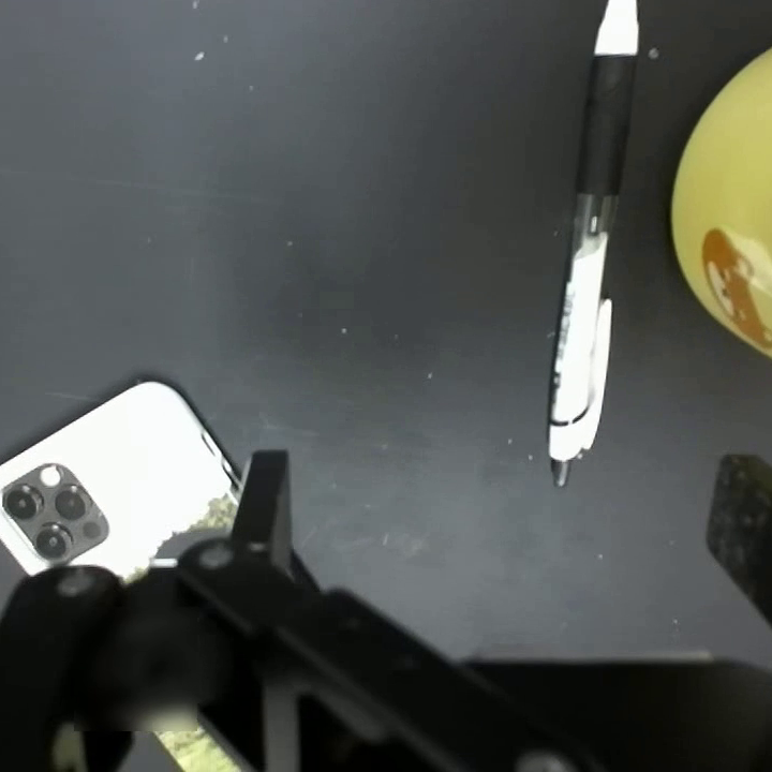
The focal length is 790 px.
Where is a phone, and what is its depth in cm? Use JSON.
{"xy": [118, 484], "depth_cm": 24.5}
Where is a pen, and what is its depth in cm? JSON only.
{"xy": [584, 317], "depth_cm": 22.3}
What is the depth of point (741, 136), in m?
0.174
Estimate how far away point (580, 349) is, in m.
0.226
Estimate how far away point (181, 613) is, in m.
0.111
